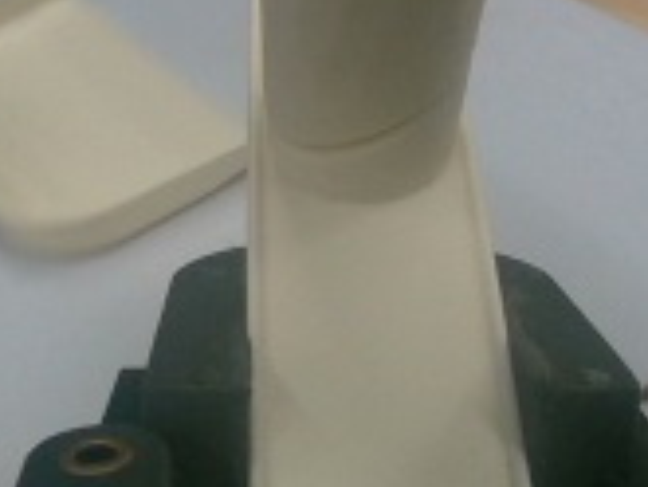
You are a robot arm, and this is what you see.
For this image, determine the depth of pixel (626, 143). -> around 341 mm
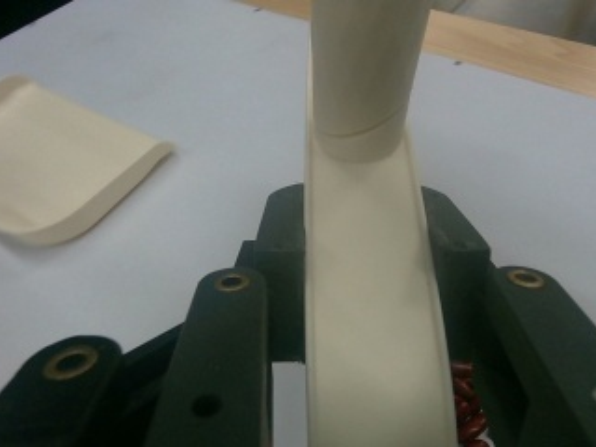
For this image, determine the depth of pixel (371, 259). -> around 82 mm
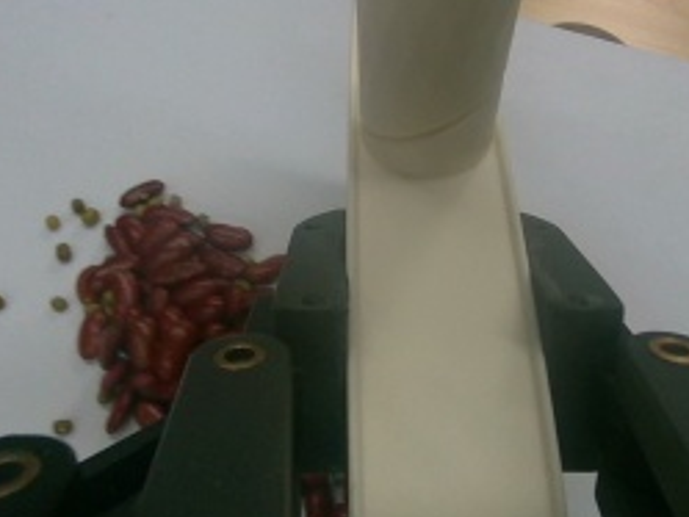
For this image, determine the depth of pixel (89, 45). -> around 250 mm
